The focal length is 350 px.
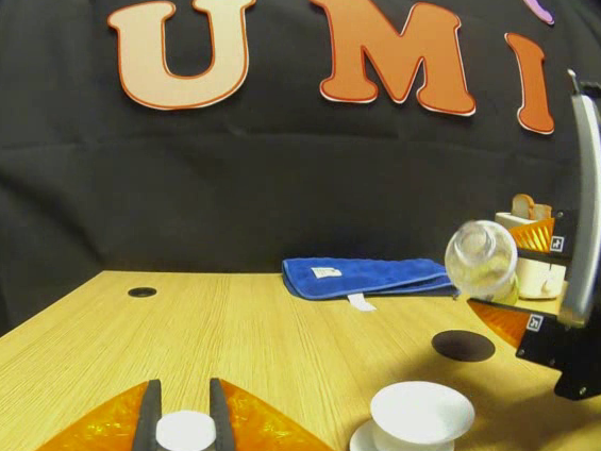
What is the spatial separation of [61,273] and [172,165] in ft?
1.271

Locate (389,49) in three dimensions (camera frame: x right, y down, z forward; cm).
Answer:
(23.0, -41.9, 63.6)

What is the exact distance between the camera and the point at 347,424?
0.886 ft

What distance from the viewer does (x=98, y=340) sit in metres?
0.370

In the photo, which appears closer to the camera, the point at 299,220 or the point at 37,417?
the point at 37,417

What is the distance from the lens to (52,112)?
0.557 meters

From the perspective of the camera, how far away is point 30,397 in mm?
212

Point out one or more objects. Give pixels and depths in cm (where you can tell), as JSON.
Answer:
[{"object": "folded blue towel", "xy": [363, 276], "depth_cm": 66.8}, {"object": "white lid", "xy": [185, 433], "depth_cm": 9.1}, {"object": "table", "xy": [181, 330], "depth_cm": 44.7}, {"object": "coaster", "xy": [463, 345], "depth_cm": 43.0}, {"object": "bottle", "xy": [481, 260]}, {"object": "teacup", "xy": [421, 413]}]

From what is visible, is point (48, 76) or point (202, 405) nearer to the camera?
point (202, 405)

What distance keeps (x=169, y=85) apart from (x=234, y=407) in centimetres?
70.0

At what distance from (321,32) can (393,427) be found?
0.752 metres

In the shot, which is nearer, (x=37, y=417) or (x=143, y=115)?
(x=37, y=417)

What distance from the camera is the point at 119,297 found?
54.5 centimetres

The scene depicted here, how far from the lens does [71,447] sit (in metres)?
0.066

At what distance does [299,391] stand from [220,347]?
0.138 meters

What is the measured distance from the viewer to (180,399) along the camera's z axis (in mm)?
281

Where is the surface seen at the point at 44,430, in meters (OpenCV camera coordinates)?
(-0.196, 0.202, 0.176)

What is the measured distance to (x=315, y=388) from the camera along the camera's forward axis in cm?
33.2
